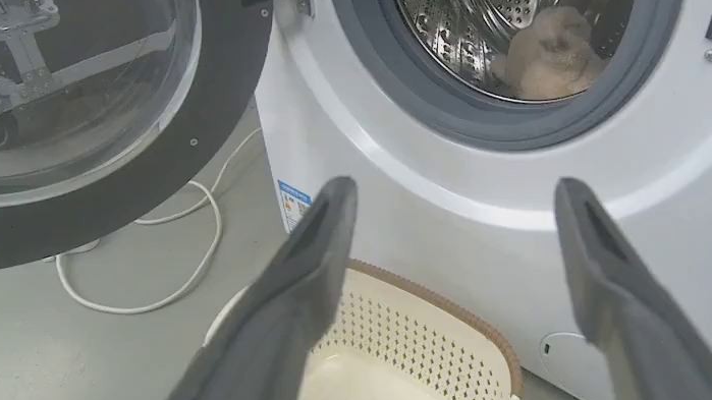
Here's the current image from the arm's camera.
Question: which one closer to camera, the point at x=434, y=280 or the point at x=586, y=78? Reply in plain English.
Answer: Of the two, the point at x=434, y=280 and the point at x=586, y=78, the one nearest the camera is the point at x=586, y=78.

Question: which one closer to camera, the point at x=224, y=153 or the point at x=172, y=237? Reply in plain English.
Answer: Of the two, the point at x=224, y=153 and the point at x=172, y=237, the one nearest the camera is the point at x=172, y=237.

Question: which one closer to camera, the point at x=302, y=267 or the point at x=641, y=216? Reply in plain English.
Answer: Of the two, the point at x=302, y=267 and the point at x=641, y=216, the one nearest the camera is the point at x=302, y=267.

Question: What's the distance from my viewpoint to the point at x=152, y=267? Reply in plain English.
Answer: The distance between the camera and the point at x=152, y=267 comes out to 86.9 centimeters.

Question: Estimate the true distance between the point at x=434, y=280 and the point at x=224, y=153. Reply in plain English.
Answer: A straight line from the point at x=434, y=280 to the point at x=224, y=153 would be 63.8 centimeters long.

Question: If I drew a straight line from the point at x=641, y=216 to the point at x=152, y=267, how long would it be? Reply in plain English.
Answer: The vector from the point at x=641, y=216 to the point at x=152, y=267 has a length of 74.5 centimeters.

